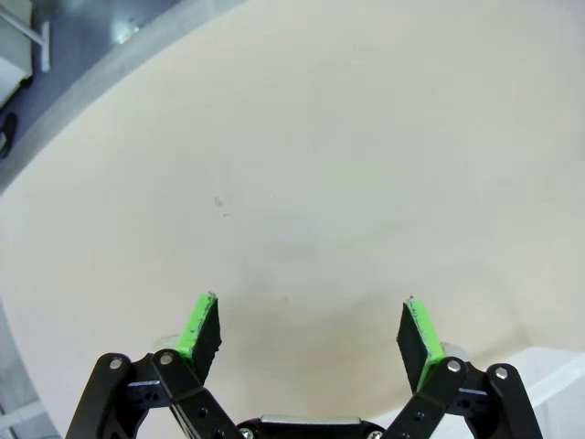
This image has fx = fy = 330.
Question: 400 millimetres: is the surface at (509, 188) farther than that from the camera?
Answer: No

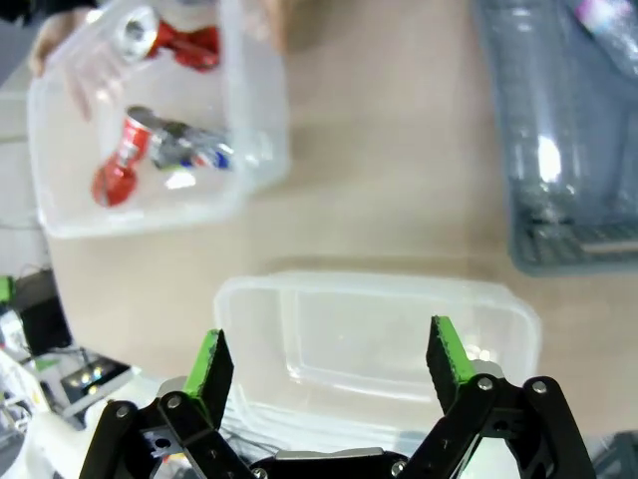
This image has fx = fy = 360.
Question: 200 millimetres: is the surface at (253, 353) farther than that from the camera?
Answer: Yes

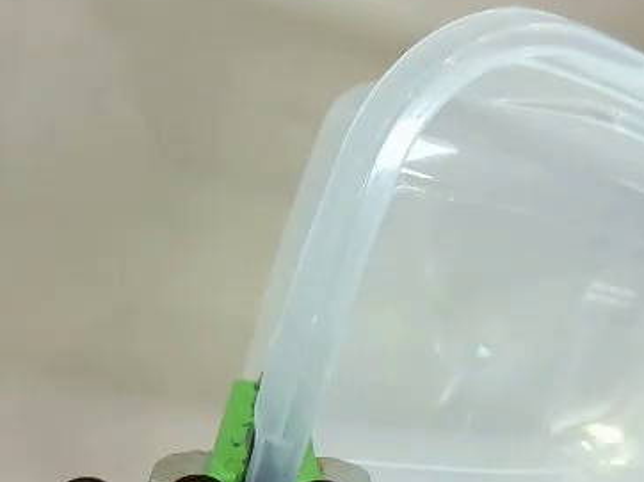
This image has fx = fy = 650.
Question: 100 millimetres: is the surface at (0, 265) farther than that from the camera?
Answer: Yes

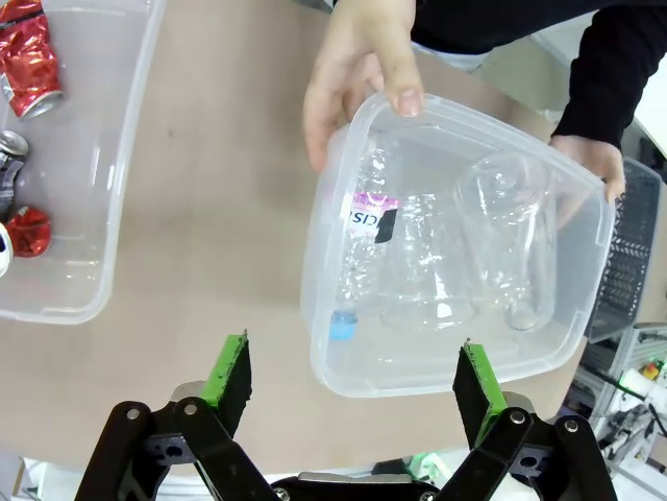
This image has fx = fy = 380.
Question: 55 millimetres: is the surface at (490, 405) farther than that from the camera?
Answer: Yes

